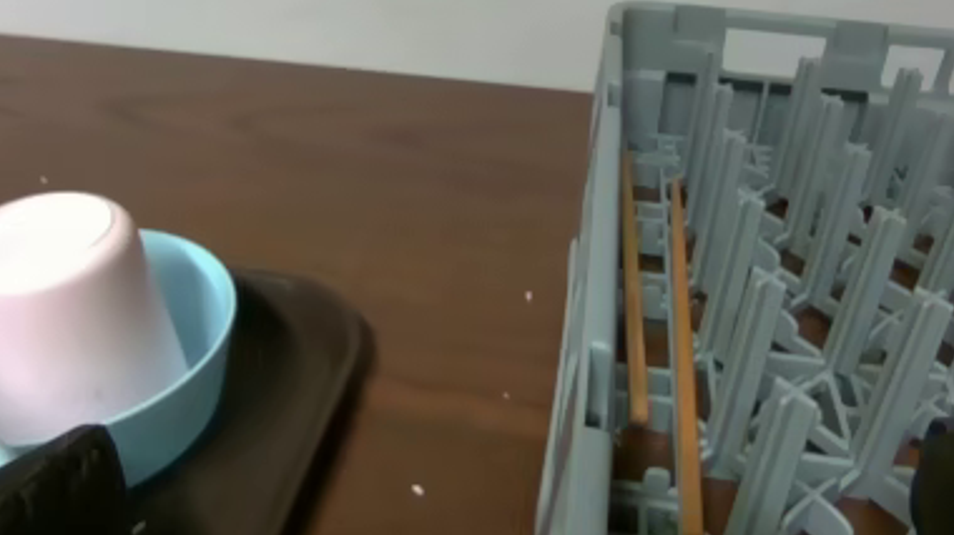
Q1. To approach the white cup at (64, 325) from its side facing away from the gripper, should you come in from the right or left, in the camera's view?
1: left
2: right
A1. 1: left

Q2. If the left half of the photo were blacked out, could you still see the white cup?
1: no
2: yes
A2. 1: no

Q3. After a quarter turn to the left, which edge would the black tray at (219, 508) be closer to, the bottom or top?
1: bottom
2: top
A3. 1: bottom

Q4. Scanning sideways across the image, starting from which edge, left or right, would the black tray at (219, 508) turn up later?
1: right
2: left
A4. 1: right

